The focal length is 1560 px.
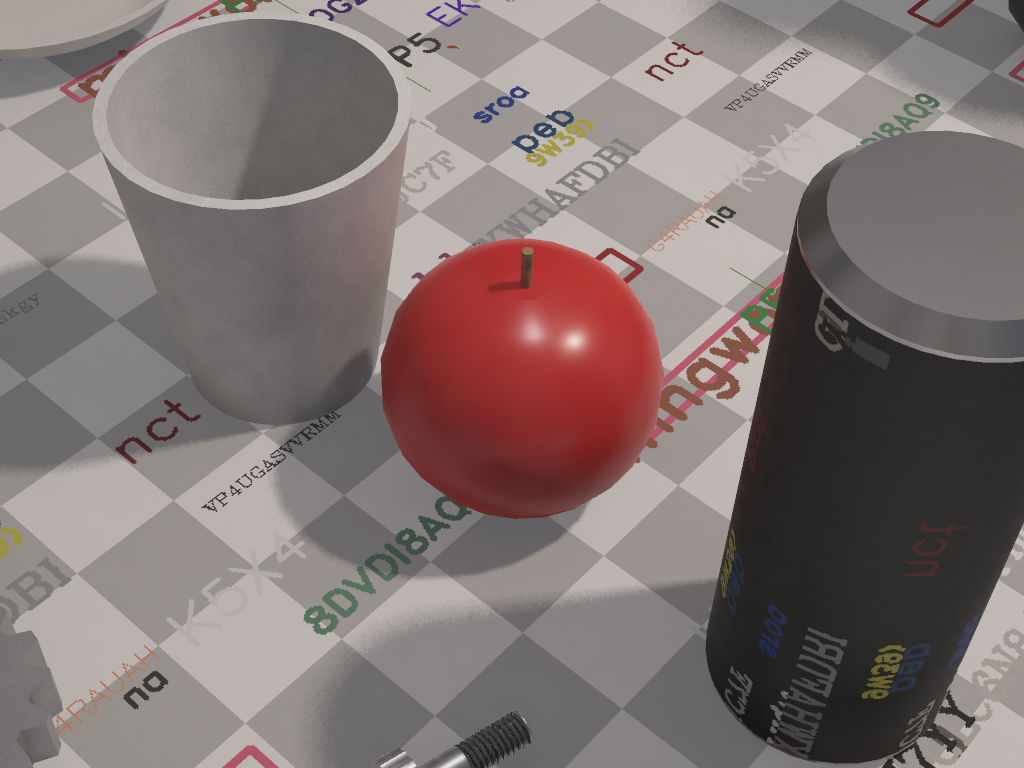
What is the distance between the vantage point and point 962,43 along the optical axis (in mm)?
509

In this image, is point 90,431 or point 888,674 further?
point 90,431

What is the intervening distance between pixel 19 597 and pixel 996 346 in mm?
228

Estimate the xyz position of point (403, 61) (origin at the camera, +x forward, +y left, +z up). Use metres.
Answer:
(0.495, 0.034, 0.102)

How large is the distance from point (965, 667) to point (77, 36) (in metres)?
0.307

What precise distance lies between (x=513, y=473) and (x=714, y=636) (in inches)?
2.18

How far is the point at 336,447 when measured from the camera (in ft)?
1.275

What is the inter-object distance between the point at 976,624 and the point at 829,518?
0.055 metres

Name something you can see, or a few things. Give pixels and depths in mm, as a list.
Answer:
- bolt (472, 748): 320 mm

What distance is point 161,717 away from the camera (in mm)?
337

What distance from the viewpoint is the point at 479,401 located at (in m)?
0.334

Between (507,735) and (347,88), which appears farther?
(347,88)

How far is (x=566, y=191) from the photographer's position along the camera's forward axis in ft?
1.493

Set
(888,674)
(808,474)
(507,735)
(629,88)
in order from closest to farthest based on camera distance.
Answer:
(808,474)
(888,674)
(507,735)
(629,88)

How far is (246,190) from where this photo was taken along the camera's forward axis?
0.400 m

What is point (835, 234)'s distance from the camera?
247 mm

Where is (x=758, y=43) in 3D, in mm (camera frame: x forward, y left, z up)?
(506, -80, 110)

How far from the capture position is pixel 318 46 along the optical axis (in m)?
0.373
